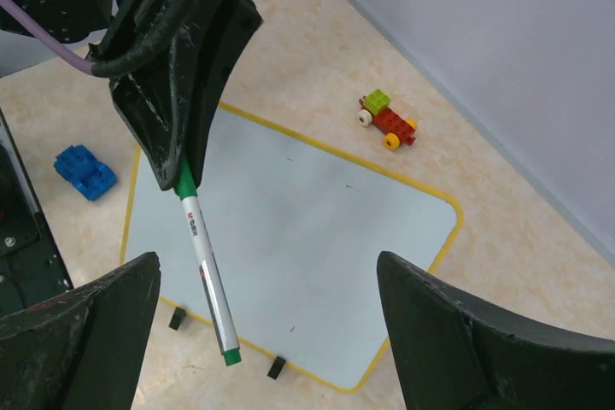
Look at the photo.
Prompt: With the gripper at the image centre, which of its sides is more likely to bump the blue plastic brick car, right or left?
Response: Left.

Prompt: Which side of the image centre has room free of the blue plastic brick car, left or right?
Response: Right.

